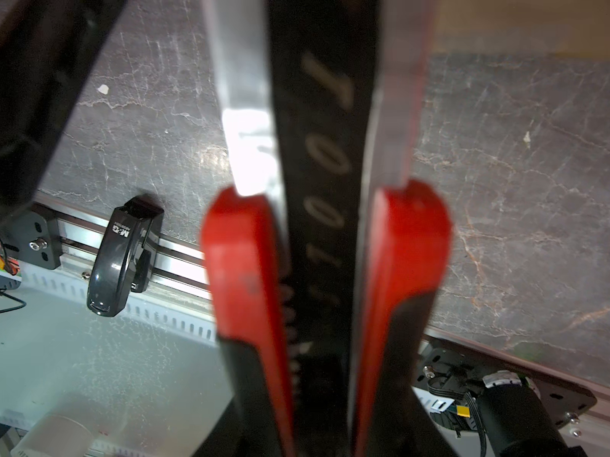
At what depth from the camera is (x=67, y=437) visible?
1.539 feet

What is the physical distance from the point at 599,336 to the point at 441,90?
289 millimetres

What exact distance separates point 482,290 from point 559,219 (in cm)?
8.3

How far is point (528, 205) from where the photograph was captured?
199 mm

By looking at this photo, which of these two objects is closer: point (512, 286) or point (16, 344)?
point (512, 286)

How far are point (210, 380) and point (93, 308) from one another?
18.1cm

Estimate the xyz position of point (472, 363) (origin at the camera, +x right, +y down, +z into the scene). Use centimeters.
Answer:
(17.9, 13.5, 26.8)

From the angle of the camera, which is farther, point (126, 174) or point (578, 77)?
point (126, 174)

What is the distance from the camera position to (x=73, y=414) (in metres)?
0.46

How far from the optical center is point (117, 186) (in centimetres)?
24.7

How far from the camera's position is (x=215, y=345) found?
0.33 m

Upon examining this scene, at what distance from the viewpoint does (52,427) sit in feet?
1.53

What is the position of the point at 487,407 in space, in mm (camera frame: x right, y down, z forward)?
(177, 162, 243)

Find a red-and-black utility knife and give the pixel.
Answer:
[322,158]

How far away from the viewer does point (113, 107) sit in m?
0.21

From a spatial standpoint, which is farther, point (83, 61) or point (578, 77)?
point (578, 77)

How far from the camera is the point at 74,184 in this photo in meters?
0.25
